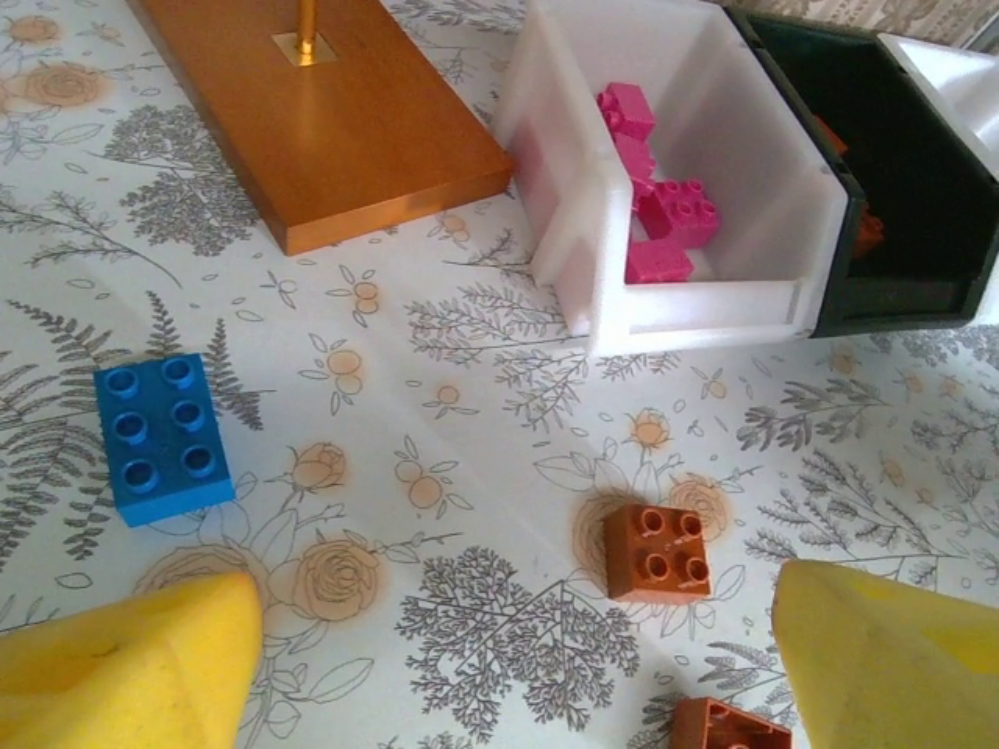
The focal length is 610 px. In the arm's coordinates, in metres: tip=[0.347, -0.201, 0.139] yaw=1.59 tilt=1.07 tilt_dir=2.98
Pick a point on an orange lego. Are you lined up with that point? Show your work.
Orange lego: at (657, 560)
Where the gripper would land if lowered straight down: (398, 691)
Offset right in the picture ~ 0.085 m
Offset up in the picture ~ 0.040 m
Picture right, in the arm's axes = (cos(yaw), sin(yaw)) = (cos(1.59), sin(1.59)) = (-0.019, 1.000)
Picture up, in the arm's axes = (-sin(yaw), cos(yaw)) = (-1.000, -0.019)
Move = offset right * picture right + offset up * picture up = 0.085 * (-0.019, 1.000) + 0.040 * (-1.000, -0.019) = (-0.042, 0.084) m
Goal = tip + move = (0.347, -0.201) + (-0.042, 0.084) = (0.305, -0.117) m
Length of the move = sqrt((-0.042)**2 + 0.084**2) = 0.094 m
Lined up (within 0.02 m)? 0.094 >= 0.02, so no
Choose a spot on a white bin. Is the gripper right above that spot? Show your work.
White bin: at (726, 133)
Where the gripper would land if lowered straight down: (398, 691)
Offset right in the picture ~ 0.139 m
Offset up in the picture ~ 0.256 m
Picture right, in the arm's axes = (cos(yaw), sin(yaw)) = (cos(1.59), sin(1.59)) = (-0.019, 1.000)
Picture up, in the arm's axes = (-sin(yaw), cos(yaw)) = (-1.000, -0.019)
Move = offset right * picture right + offset up * picture up = 0.139 * (-0.019, 1.000) + 0.256 * (-1.000, -0.019) = (-0.259, 0.134) m
Goal = tip + move = (0.347, -0.201) + (-0.259, 0.134) = (0.088, -0.067) m
Length of the move = sqrt((-0.259)**2 + 0.134**2) = 0.292 m
Lined up (within 0.02 m)? 0.292 >= 0.02, so no
